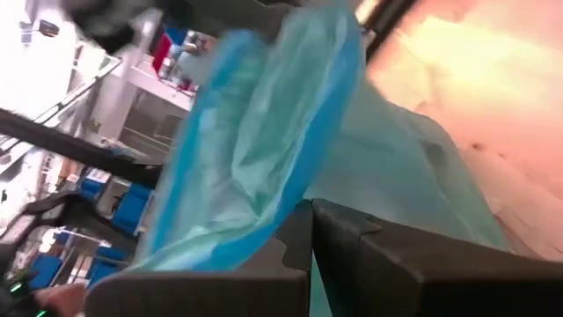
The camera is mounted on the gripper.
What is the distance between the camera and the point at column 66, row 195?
65 centimetres.

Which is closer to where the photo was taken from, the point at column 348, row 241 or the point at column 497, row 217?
The point at column 348, row 241.

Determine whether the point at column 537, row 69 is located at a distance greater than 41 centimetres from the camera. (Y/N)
N.

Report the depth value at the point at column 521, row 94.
24 centimetres.

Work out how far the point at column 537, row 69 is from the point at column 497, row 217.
13 centimetres.

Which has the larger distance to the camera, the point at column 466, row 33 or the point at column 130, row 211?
The point at column 130, row 211.

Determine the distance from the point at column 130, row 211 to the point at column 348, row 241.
396 centimetres.

